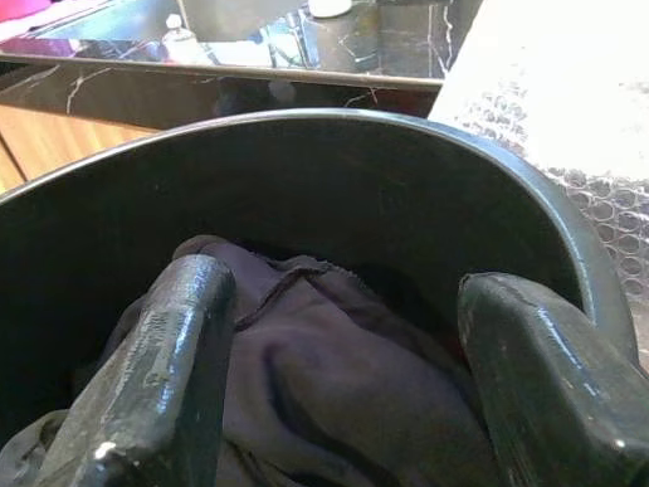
> How far is the spot at pixel 390,201 from me, looking through this camera?
25.7cm
> From the camera, how far is the spot at pixel 522,423?
7.7cm
> Judge whether the spot at pixel 549,419 lies more than 13cm away from the camera.
no
> Check which of the spot at pixel 630,264 and the spot at pixel 78,120 is farther from the camera.
the spot at pixel 78,120
